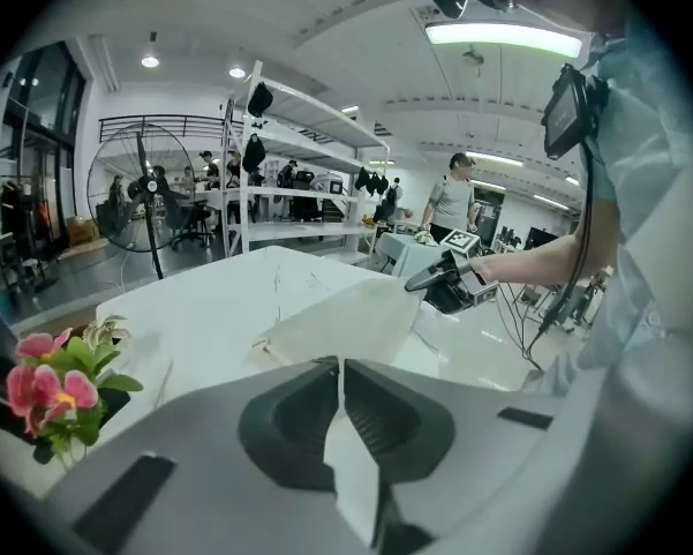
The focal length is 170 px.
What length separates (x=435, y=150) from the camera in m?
3.742

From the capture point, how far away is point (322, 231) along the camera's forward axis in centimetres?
182.4

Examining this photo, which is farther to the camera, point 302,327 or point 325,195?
point 325,195

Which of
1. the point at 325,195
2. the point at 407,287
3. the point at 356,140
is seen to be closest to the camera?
the point at 407,287

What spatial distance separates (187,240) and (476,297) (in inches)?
132.14

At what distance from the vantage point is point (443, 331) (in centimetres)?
34.6

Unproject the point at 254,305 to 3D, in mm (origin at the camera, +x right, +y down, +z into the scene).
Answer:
(-201, 61, 349)

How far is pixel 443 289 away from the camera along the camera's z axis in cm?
35.5

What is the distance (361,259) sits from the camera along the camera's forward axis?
2.715 m

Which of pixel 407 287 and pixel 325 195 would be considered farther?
pixel 325 195

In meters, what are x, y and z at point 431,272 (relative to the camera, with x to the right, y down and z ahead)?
(0.180, -0.010, 0.349)

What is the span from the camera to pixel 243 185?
3.353ft

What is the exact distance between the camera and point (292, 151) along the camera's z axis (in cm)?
151.6

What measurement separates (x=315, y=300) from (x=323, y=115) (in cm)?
195.8

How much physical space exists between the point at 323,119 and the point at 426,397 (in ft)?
7.359

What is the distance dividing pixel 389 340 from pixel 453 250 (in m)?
0.229

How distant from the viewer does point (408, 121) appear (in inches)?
110.69

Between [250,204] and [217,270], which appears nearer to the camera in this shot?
[217,270]

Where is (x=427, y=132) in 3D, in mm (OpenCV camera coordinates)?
(1858, -3287, 3077)

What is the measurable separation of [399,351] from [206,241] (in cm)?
290.9

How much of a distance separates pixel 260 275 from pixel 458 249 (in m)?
0.514

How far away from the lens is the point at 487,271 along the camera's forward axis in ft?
0.964

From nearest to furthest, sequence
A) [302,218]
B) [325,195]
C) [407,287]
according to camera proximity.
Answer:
[407,287], [325,195], [302,218]
